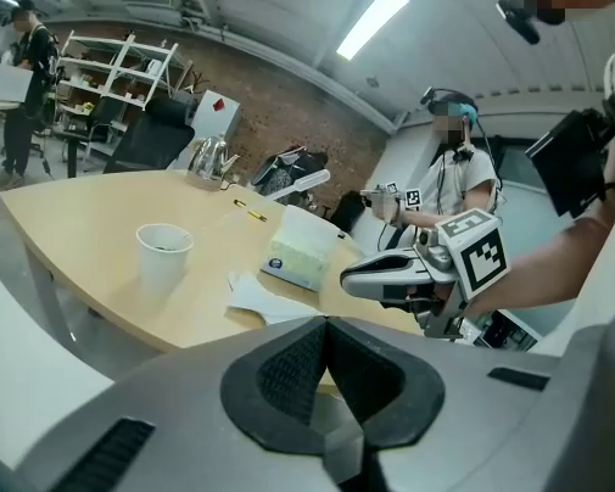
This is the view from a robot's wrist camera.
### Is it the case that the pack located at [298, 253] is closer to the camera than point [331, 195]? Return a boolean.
true

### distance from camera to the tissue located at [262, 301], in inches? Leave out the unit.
11.5

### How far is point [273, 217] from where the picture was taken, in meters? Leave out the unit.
0.761

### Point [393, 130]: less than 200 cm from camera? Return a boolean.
false

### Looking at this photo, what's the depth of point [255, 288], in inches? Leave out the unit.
12.3

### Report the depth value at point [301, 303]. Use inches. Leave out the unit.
13.2

